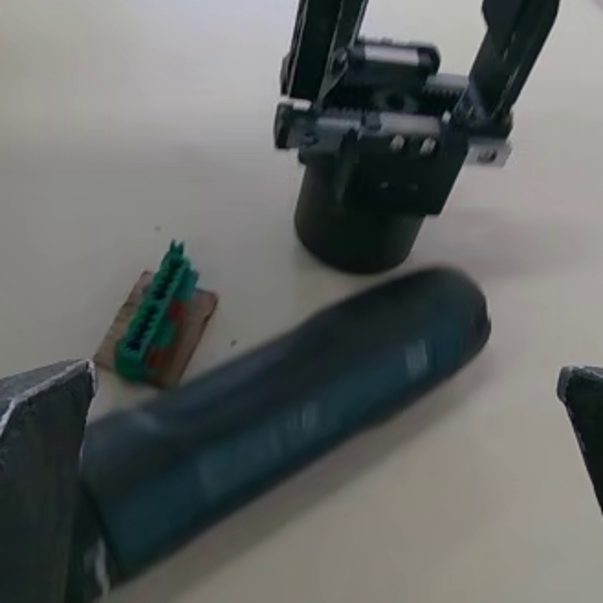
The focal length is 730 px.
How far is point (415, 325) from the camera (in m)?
0.212
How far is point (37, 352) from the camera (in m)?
0.212
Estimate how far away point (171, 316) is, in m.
0.219
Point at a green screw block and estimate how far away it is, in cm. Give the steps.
Location: (153, 328)
Opposite edges: (126, 378), (189, 264)
Size in pixels = √((189 - 126)² + (378 - 264)²) = 130 px
Physical size ≈ 4.0 cm
Depth = focal length × physical size / size in pixels = 730 × 4.0 / 130 = 22.5 cm
